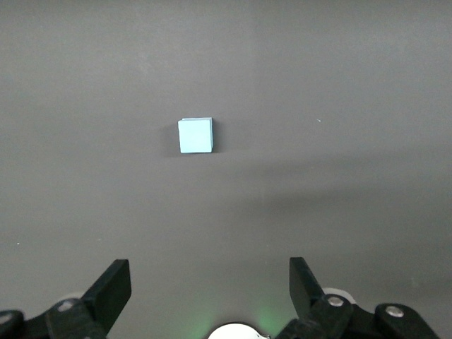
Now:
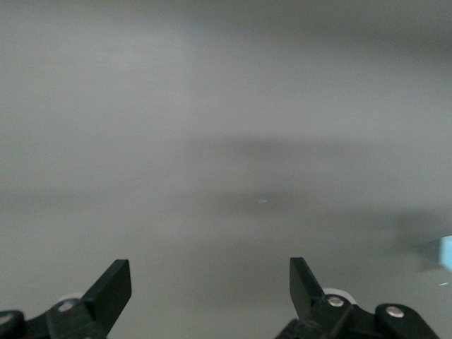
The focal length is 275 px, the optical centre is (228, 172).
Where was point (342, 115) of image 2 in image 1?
[380, 40]
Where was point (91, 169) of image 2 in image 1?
[191, 110]
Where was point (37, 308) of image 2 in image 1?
[158, 226]
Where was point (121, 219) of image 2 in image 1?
[215, 148]
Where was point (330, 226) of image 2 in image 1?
[381, 136]
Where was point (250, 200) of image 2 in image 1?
[312, 121]
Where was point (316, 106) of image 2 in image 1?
[357, 36]
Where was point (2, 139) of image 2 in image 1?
[130, 95]
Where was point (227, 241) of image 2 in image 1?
[297, 158]
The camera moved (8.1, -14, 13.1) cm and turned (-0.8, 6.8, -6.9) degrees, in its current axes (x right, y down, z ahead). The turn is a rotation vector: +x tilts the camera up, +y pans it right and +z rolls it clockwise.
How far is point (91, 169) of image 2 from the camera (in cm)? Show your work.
Same point in image 1: (191, 110)
Lens distortion: small
Without the rotation = (191, 110) rotated by (0.8, -6.8, 6.9) degrees = (165, 98)
Disparity in x = 165 - 91 = 74 px
Pixels from centre = 165 - 228 = -63 px
Depth = (focal length * move right - pixels from centre * move ahead) / disparity = (275 * 8.1 - (-63) * 13.1) / 74 = (2227.5 - (-825.3)) / 74 = 3052.8 / 74 = 41.3 cm
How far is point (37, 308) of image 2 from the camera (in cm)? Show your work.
Same point in image 1: (158, 226)
Lens distortion: small
Without the rotation = (158, 226) rotated by (0.8, -6.8, 6.9) degrees = (116, 213)
Disparity in y = 213 - 308 = -95 px
Pixels from centre = 213 - 172 = 41 px
Depth = (focal length * move down - pixels from centre * move ahead) / disparity = (275 * (-14) - 41 * 13.1) / (-95) = (-3850 - 537.1) / (-95) = -4387.1 / (-95) = 46.2 cm
